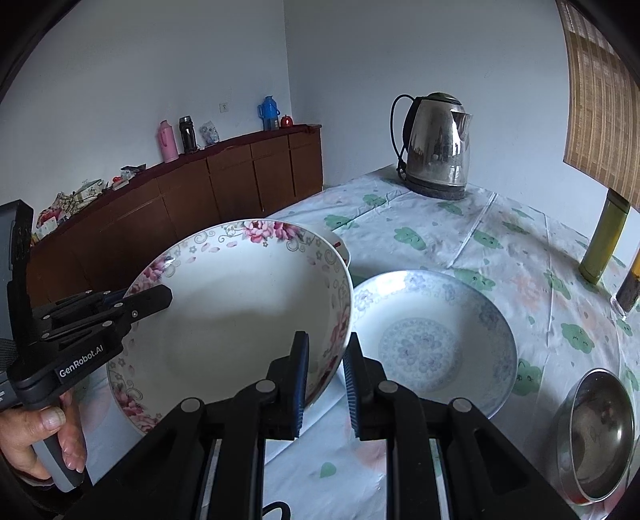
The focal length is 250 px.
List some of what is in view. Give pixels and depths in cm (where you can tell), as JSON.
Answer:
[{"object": "steel bowl", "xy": [596, 436]}, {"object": "blue-patterned plate", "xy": [436, 340], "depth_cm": 21.7}, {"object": "steel kettle", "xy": [438, 146], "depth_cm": 45.0}]

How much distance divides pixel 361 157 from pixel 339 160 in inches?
10.84

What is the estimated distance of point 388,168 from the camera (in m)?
0.683

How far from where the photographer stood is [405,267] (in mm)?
312

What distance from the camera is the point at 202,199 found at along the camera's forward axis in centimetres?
166.6

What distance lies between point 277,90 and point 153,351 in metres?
2.767

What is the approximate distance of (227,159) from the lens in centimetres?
165.6

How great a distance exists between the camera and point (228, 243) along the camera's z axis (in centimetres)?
19.5

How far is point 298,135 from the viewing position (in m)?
2.015

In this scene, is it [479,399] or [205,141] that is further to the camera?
[205,141]

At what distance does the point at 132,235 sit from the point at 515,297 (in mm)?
1975

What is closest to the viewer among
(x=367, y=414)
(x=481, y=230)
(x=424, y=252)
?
(x=367, y=414)

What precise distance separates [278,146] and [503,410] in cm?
224.9

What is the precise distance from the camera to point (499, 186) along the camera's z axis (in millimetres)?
1312

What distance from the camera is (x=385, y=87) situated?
4.869 ft

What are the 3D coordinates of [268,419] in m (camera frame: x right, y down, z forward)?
(-0.017, 0.045, 0.067)

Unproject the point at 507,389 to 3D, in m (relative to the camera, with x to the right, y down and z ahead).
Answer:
(0.149, 0.092, 0.141)

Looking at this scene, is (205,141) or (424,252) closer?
(424,252)
